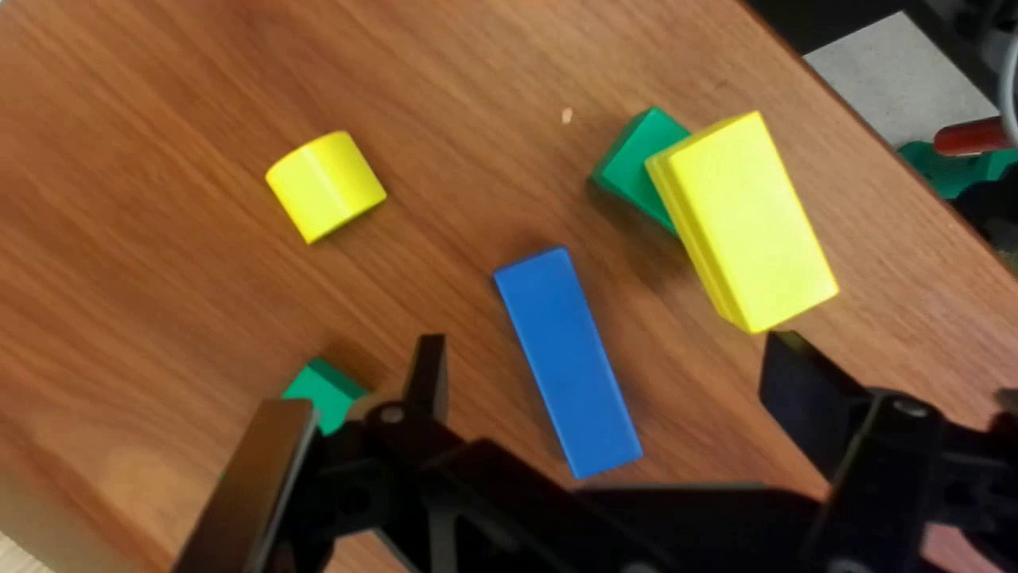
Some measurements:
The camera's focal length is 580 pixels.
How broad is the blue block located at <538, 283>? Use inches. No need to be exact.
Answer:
Close to 1 in.
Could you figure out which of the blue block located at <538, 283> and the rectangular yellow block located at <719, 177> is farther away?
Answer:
Looks like the blue block.
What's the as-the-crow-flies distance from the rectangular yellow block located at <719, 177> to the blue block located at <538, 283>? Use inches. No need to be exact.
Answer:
3 in
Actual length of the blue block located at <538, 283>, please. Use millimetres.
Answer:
89 mm.
